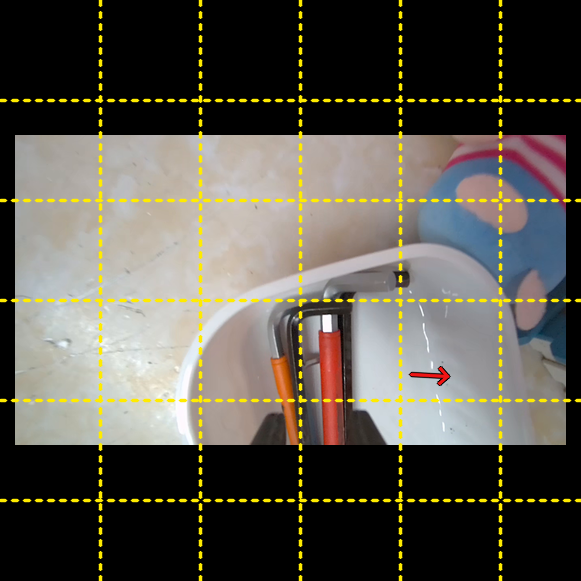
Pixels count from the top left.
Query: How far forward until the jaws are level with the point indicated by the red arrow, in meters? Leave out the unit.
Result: 0.080
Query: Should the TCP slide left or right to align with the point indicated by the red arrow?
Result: right
